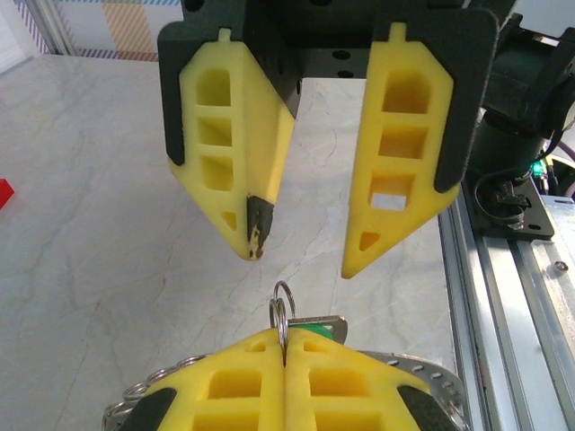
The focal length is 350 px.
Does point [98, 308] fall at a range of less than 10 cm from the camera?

No.

